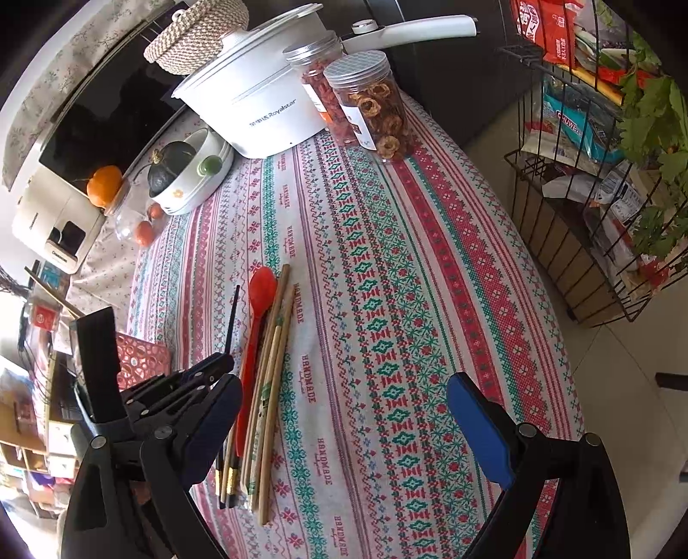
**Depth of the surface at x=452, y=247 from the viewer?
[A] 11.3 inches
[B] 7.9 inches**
[B]

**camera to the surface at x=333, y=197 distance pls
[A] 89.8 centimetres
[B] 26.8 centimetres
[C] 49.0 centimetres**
[B]

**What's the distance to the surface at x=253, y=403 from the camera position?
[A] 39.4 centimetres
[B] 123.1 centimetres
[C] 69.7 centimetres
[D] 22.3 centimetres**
[D]

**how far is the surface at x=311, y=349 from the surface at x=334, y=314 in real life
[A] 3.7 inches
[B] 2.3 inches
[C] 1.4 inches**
[C]

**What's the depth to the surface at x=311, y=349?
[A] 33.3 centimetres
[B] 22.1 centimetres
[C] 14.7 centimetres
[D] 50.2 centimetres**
[B]

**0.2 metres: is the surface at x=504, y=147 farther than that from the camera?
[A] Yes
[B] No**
[A]

